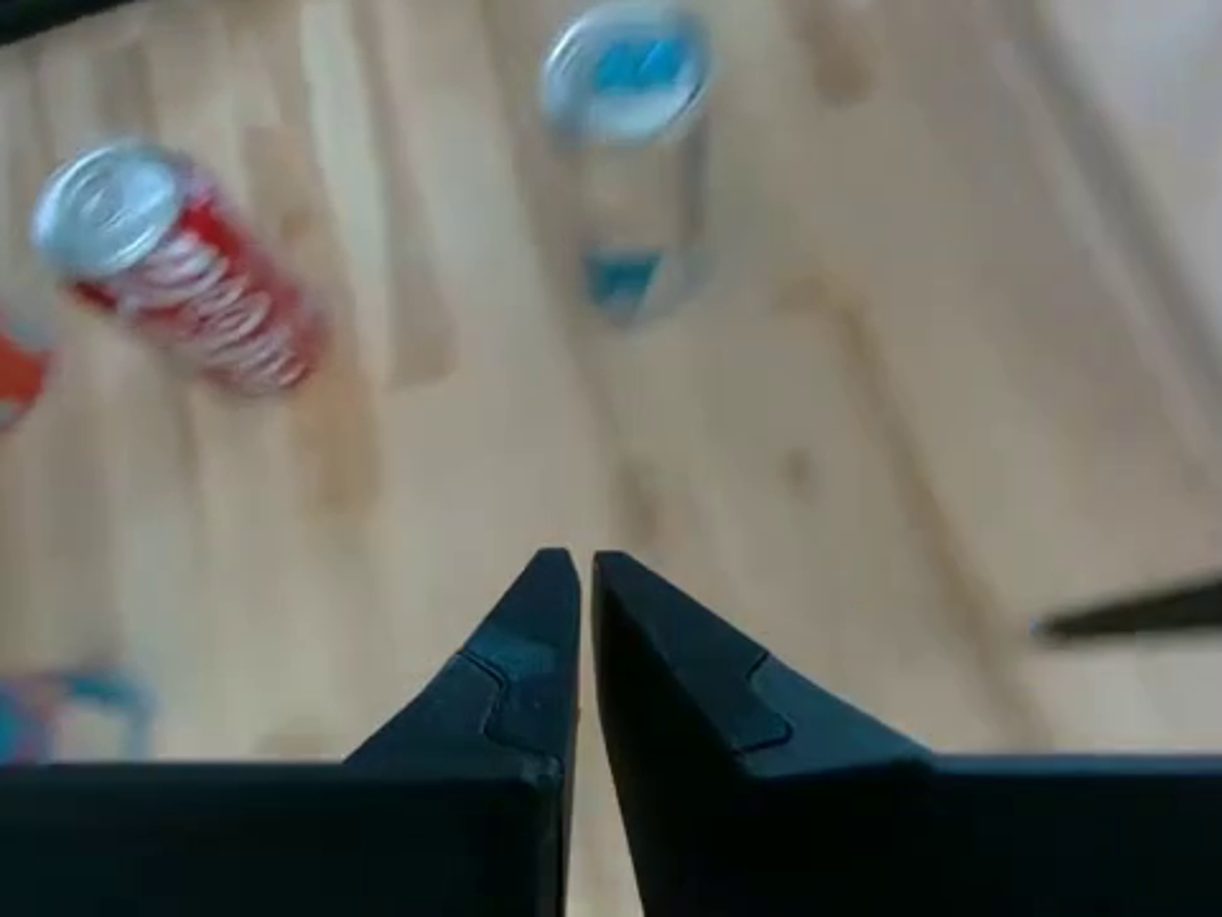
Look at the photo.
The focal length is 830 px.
In reality, the red can located at 143,238 is 55mm wide.
Measured along its longest side, the red can located at 143,238 is about 126mm.
